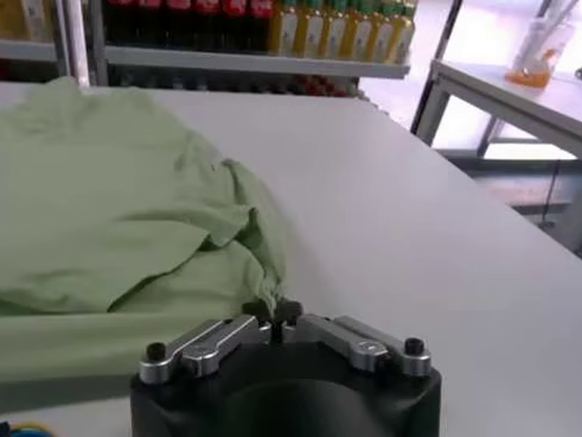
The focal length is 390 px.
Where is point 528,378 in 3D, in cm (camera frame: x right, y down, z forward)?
(14.3, 9.7, 24.6)

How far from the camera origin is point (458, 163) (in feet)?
8.124

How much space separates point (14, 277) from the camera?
0.210 meters

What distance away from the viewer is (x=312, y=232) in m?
0.333

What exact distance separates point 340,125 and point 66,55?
665mm

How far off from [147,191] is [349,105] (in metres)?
0.409

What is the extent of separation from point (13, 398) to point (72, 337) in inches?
1.43

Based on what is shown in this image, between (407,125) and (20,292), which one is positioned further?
(407,125)

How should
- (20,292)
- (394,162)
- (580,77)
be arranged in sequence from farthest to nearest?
(580,77), (394,162), (20,292)

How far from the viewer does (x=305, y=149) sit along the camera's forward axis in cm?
46.7

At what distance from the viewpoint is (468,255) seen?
344mm

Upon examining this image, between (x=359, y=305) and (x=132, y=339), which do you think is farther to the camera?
(x=359, y=305)

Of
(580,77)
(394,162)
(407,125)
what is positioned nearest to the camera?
(394,162)

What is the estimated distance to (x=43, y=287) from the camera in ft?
0.684

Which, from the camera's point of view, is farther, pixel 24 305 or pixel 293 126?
pixel 293 126

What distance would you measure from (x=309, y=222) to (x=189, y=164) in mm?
123

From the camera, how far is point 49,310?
20.7 centimetres

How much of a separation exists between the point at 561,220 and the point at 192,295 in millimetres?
810

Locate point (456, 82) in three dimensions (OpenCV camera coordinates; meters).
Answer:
(0.430, -0.353, 1.055)

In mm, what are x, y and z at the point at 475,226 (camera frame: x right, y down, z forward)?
(175, 7, 385)

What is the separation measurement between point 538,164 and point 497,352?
9.406ft

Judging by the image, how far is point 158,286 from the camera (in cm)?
23.2

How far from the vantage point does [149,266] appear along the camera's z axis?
0.240 m
